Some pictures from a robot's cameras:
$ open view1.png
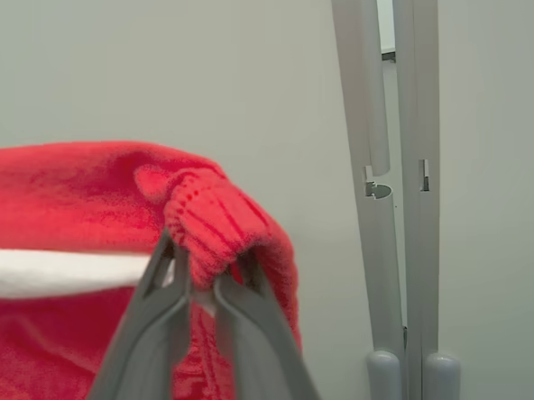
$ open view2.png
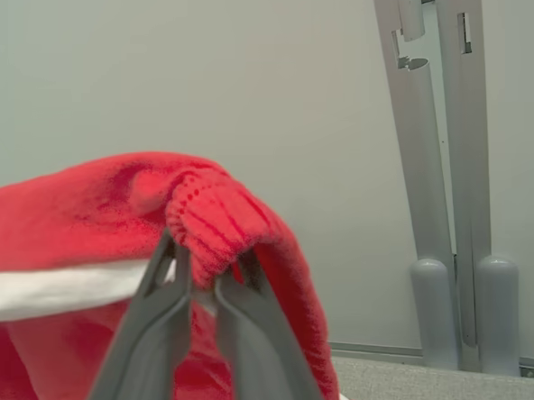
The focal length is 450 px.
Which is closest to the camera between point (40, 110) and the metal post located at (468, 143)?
Looks like the metal post located at (468, 143).
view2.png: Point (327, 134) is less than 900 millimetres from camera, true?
Yes
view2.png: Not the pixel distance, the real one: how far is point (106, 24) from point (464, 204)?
Around 416 millimetres, point to point.
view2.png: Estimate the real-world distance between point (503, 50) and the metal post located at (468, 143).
Straight line: 87 millimetres.
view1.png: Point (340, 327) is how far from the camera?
585 millimetres.
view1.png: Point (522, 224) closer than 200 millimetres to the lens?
No
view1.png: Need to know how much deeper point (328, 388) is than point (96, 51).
Depth difference is 181 millimetres.
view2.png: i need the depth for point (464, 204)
I'd estimate 482 millimetres.
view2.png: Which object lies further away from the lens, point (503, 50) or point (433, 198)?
Point (433, 198) is the farther one.
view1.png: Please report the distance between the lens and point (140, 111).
About 485 millimetres.
